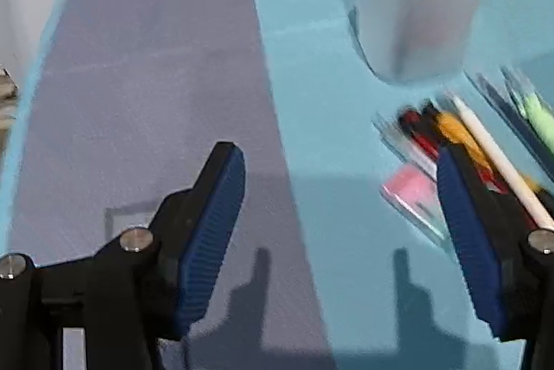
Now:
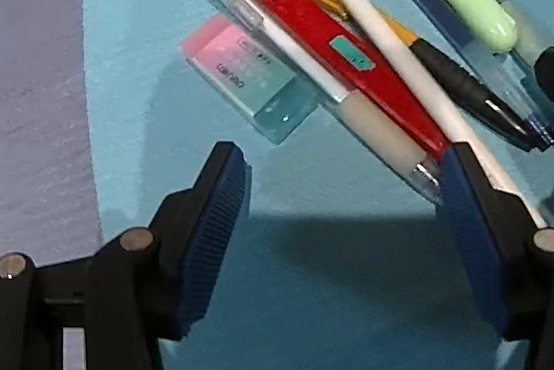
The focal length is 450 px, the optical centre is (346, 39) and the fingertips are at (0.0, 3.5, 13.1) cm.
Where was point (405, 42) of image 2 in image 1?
[533, 190]
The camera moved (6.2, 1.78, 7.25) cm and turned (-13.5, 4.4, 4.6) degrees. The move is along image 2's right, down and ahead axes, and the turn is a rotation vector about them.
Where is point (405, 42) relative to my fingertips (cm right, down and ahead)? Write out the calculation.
Same point in image 1: (533, 190)
Lens distortion: too large to triangulate
Depth ≈ 15.0 cm
Right of the camera = (x - centre x) * depth / focal length = (405 - 346) * 15.0 / 450 = 2.0 cm
Down from the camera = (y - centre y) * depth / focal length = (42 - 39) * 15.0 / 450 = 0.1 cm
From the fingertips = (right, down, depth) - fingertips = (2.0, 0.1, 15.0) - (0.0, 3.5, 13.1) = (2.0, -3.4, 1.9) cm
Would the fingertips close on that exact spot? no
